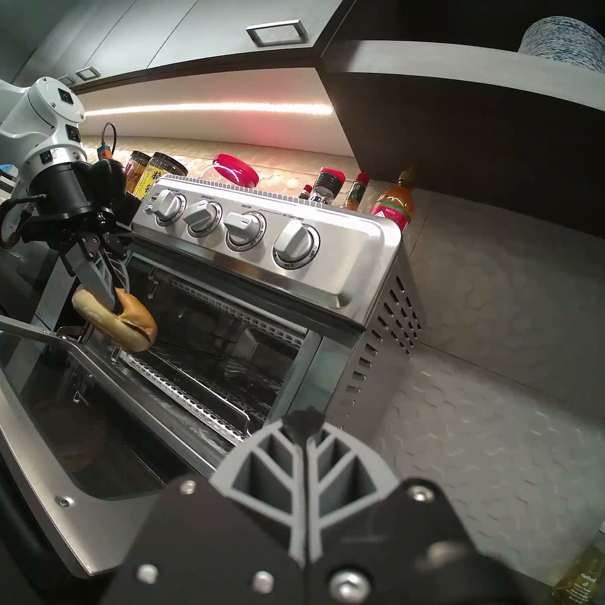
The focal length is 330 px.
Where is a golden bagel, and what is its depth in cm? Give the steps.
Location: (135, 321)
Edges: (78, 286), (154, 341)
Size in pixels = √((154 − 78)² + (341 − 286)²) = 94 px
Physical size ≈ 9.7 cm
Distance from the camera = focal length × physical size / size in pixels = 330 × 9.7 / 94 = 34.1 cm
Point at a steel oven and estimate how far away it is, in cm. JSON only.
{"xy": [342, 265], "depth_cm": 30.6}
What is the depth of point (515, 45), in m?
0.573
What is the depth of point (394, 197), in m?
0.524
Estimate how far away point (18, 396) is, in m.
0.232
